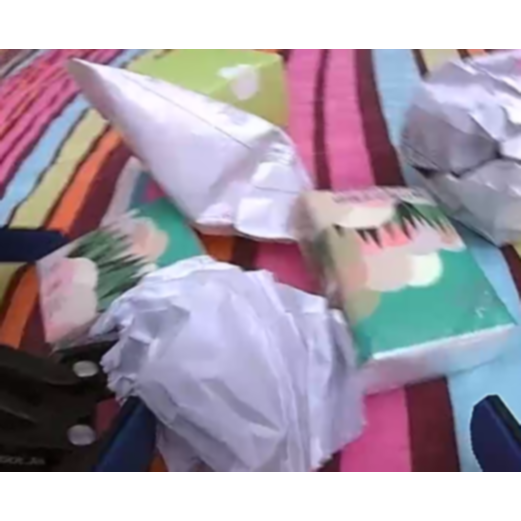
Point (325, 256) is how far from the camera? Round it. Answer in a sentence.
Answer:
From the viewpoint of this photo, point (325, 256) is 14 centimetres away.
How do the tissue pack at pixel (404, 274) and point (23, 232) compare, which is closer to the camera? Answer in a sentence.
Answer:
For the tissue pack at pixel (404, 274) versus point (23, 232), closer to the camera is the tissue pack at pixel (404, 274).
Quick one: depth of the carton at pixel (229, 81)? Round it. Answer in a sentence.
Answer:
The carton at pixel (229, 81) lies at roughly 22 centimetres from the camera.
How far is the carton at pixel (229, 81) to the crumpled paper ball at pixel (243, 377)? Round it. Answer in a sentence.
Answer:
The distance separating the carton at pixel (229, 81) and the crumpled paper ball at pixel (243, 377) is roughly 17 centimetres.
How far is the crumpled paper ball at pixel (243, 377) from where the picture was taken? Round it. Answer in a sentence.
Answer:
The range from the camera to the crumpled paper ball at pixel (243, 377) is 10 centimetres.
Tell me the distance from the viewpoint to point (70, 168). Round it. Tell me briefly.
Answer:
Point (70, 168) has a depth from the camera of 29 centimetres.
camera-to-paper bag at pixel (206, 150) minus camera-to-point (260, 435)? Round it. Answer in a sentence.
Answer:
The depth of the paper bag at pixel (206, 150) exceeds that of point (260, 435) by 7 centimetres.
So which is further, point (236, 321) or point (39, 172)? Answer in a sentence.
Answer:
Looking at point (236, 321) and point (39, 172), the one further back is point (39, 172).
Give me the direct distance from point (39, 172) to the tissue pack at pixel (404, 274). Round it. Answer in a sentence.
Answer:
Between point (39, 172) and the tissue pack at pixel (404, 274), the distance is 28 centimetres.
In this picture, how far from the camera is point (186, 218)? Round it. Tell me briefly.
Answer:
The picture puts point (186, 218) at a depth of 17 centimetres.
